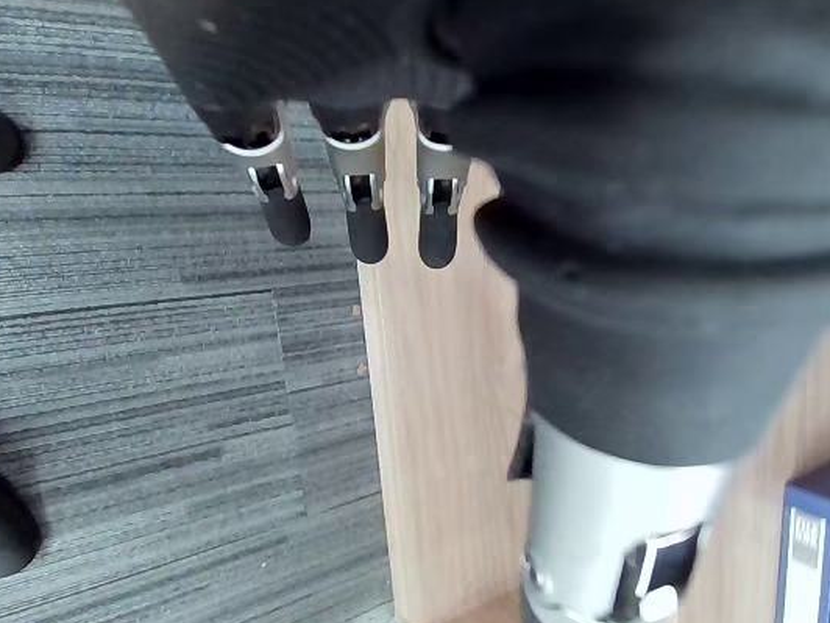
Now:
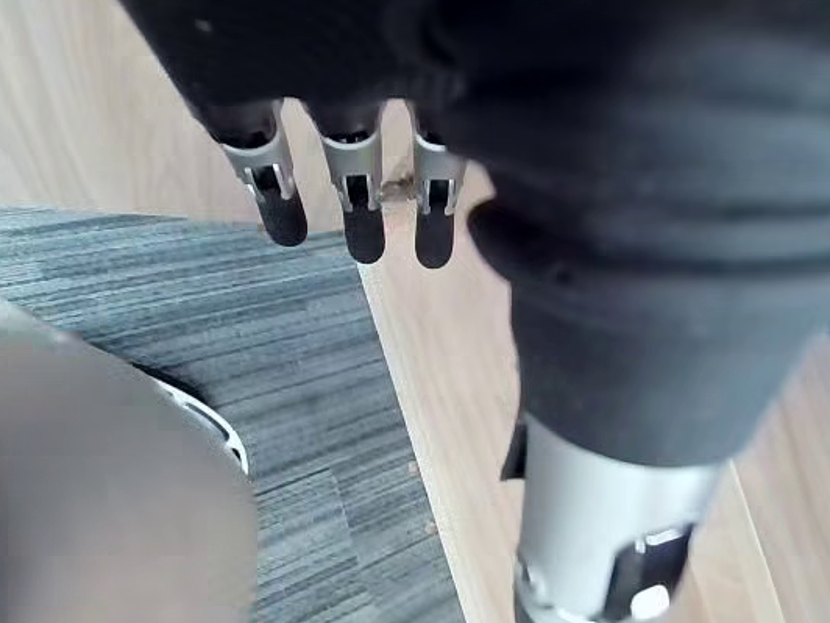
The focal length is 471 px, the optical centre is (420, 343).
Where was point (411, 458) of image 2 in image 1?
[356, 301]
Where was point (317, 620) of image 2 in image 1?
[236, 430]
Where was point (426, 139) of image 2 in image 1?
on the gripper
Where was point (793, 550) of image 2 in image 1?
hidden
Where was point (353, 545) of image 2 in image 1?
[283, 370]
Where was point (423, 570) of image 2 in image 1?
[348, 407]
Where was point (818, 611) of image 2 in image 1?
hidden
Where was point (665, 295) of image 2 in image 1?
on the gripper
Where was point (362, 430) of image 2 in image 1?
[311, 260]
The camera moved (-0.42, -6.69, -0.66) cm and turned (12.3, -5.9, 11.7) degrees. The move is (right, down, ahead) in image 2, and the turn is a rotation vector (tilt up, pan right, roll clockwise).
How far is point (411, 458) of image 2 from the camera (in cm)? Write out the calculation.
Same point in image 1: (356, 301)
Lens distortion: small
Corrected for the turn = (356, 301) rotated by (-12.3, 5.9, -11.7) degrees = (408, 411)
Disparity in y = 411 - 458 = -47 px
Pixels from centre = 411 - 343 = 68 px
Depth = (focal length · move down - pixels from centre · move ahead) / disparity = (471 · (-6.69) - 68 · (-0.66)) / (-47) = (-3150.99 - (-44.88)) / (-47) = -3106.11 / (-47) = 66.1 cm
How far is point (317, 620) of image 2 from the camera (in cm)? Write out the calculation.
Same point in image 1: (236, 430)
Lens distortion: small
Corrected for the turn = (236, 430) rotated by (-12.3, 5.9, -11.7) degrees = (311, 568)
Disparity in y = 568 - 620 = -52 px
Pixels from centre = 568 - 343 = 225 px
Depth = (focal length · move down - pixels from centre · move ahead) / disparity = (471 · (-6.69) - 225 · (-0.66)) / (-52) = (-3150.99 - (-148.5)) / (-52) = -3002.49 / (-52) = 57.7 cm
